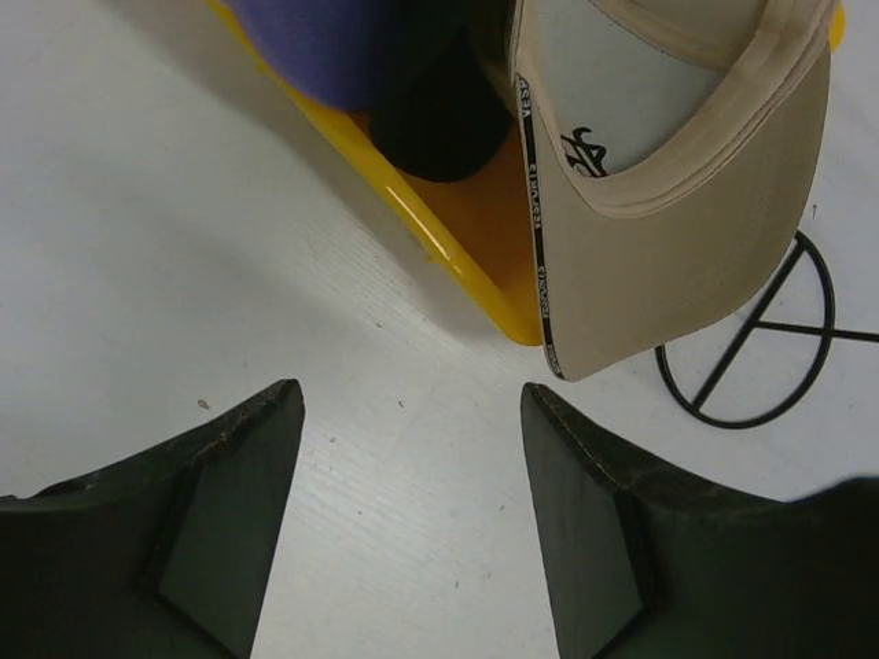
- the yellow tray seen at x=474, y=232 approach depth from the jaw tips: 15 cm
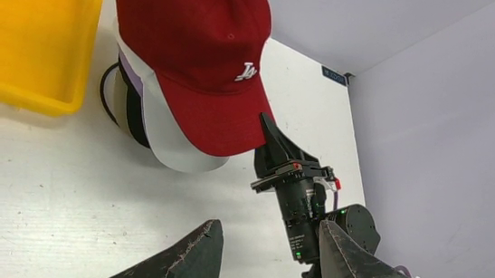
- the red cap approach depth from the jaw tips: 29 cm
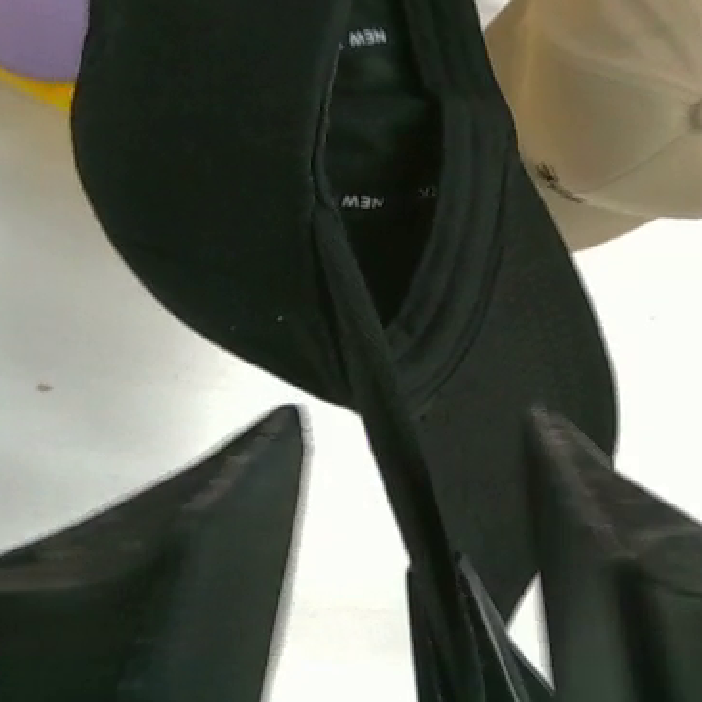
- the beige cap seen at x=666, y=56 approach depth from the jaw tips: 24 cm
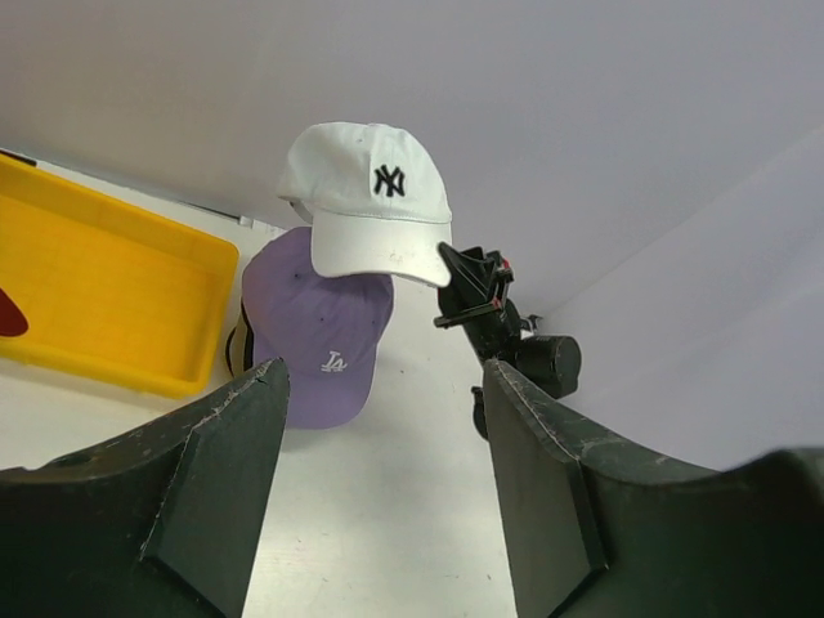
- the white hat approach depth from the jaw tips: 35 cm
